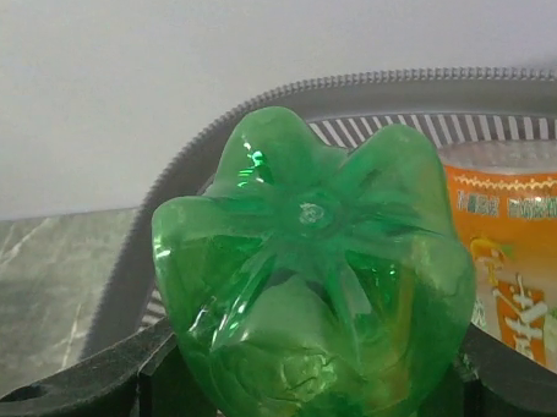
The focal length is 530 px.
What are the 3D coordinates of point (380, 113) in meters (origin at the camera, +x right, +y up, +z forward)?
(0.040, 0.038, 0.208)

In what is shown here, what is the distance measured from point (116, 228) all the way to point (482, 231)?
0.583m

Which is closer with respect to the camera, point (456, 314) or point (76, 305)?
point (456, 314)

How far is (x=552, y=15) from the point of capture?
310mm

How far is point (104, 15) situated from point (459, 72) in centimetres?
28.8

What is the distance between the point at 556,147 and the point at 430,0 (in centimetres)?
20.1

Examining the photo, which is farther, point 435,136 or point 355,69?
point 355,69

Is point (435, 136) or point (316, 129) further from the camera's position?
point (316, 129)

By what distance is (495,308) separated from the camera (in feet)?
0.563

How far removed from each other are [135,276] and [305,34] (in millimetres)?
220

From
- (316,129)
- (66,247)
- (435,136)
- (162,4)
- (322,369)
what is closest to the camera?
(322,369)

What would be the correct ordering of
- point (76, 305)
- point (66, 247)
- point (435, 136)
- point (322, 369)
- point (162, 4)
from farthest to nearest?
point (66, 247) > point (76, 305) > point (162, 4) > point (435, 136) > point (322, 369)

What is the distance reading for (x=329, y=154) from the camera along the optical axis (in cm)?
10.3

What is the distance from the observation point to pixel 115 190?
2.194ft

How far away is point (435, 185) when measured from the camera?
0.100 metres

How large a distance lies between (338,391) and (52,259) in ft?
2.298

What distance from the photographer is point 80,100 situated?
1.628 ft

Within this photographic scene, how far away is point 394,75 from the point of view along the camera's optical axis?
0.196 metres

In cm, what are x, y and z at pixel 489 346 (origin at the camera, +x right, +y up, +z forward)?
(3.8, -2.5, 9.2)

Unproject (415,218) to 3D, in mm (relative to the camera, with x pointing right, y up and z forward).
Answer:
(25, -2, 93)

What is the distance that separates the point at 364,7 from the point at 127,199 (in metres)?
0.442

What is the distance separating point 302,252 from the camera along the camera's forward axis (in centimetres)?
8.8

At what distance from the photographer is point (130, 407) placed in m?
0.079
